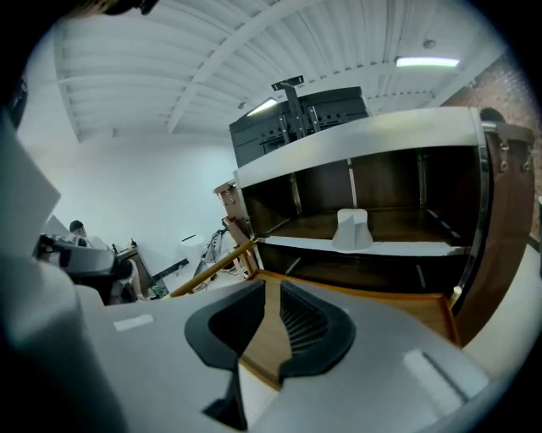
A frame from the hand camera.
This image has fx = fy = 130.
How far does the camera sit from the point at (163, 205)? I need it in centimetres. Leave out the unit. 190.0
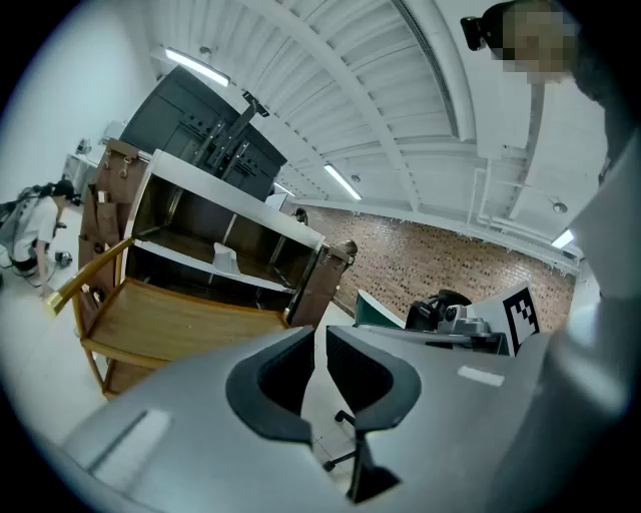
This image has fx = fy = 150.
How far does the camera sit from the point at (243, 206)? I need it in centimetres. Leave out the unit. 49.0
